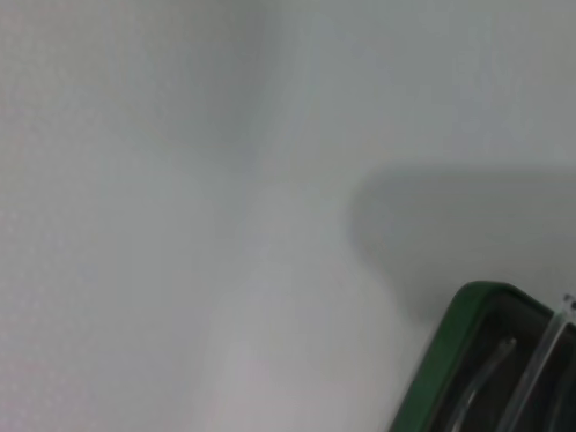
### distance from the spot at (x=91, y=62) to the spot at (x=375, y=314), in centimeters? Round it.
11 centimeters

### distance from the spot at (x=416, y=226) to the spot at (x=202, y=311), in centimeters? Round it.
7 centimeters

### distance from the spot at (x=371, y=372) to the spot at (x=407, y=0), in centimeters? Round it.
12 centimeters

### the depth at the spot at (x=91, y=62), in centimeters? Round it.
20 centimeters

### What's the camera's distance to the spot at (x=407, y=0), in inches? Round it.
9 inches

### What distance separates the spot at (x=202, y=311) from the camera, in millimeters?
200 millimeters

